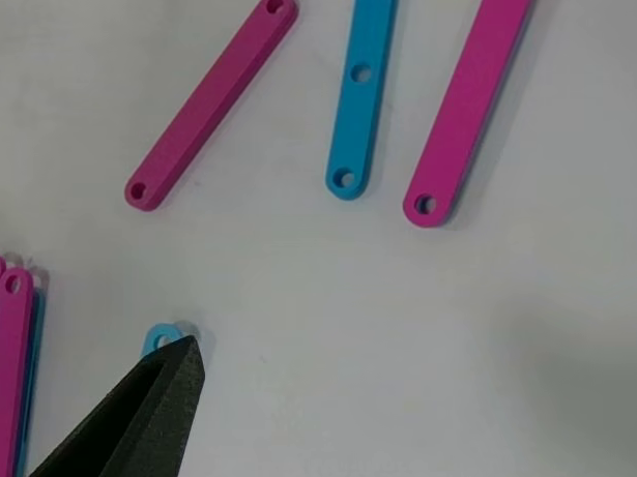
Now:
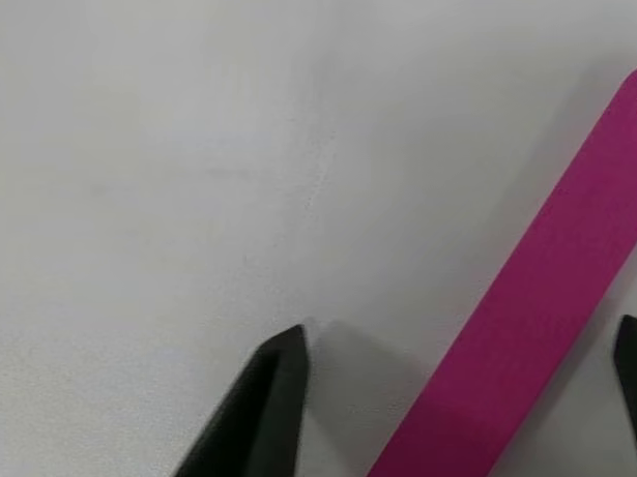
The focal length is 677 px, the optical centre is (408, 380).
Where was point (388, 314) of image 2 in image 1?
[180, 92]
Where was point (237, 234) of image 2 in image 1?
[138, 67]
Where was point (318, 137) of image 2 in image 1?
[168, 32]
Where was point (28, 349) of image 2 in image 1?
[68, 109]
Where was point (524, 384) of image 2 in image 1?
[208, 107]
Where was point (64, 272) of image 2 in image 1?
[83, 83]
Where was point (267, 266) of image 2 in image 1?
[145, 78]
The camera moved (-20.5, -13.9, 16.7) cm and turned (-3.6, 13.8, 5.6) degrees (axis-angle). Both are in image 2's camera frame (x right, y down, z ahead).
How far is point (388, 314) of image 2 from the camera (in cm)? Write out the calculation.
Same point in image 1: (180, 92)
Lens distortion: small
Without the rotation = (180, 92) rotated by (3.6, -13.8, -5.6) degrees = (-69, 35)
Parallax in x = -69 - 388 = -457 px
Pixels from centre = -69 - 408 = -477 px
Depth = (focal length · move right - pixels from centre · move ahead) / parallax = (677 · (-20.5) - (-477) · 16.7) / (-457) = (-13878.5 - (-7965.9)) / (-457) = -5912.6 / (-457) = 12.9 cm
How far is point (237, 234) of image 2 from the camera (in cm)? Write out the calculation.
Same point in image 1: (138, 67)
Lens distortion: small
Without the rotation = (138, 67) rotated by (3.6, -13.8, -5.6) degrees = (-129, 3)
Parallax in x = -129 - 237 = -366 px
Pixels from centre = -129 - 408 = -537 px
Depth = (focal length · move right - pixels from centre · move ahead) / parallax = (677 · (-20.5) - (-537) · 16.7) / (-366) = (-13878.5 - (-8967.9)) / (-366) = -4910.6 / (-366) = 13.4 cm
